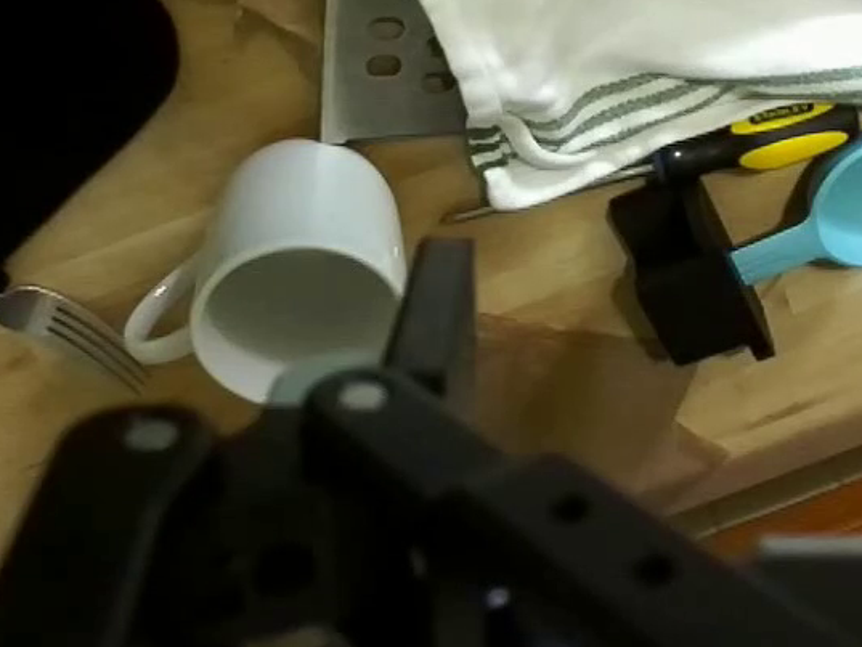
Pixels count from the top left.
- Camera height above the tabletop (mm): 454
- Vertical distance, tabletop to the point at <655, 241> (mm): 19
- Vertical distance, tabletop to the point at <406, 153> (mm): 0
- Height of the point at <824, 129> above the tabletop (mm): 24
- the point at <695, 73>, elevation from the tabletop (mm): 16
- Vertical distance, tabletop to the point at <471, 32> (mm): 19
